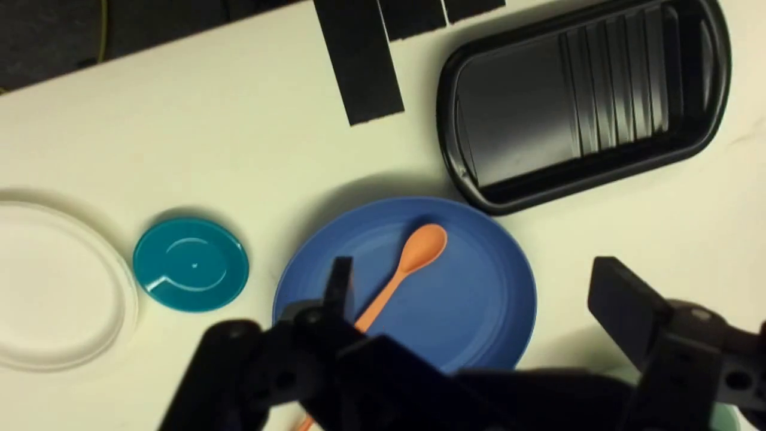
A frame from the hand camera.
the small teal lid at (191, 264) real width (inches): 3.9
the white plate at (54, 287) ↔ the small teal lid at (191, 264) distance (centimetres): 12.6
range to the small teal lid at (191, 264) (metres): 0.402
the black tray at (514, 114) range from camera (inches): 15.6
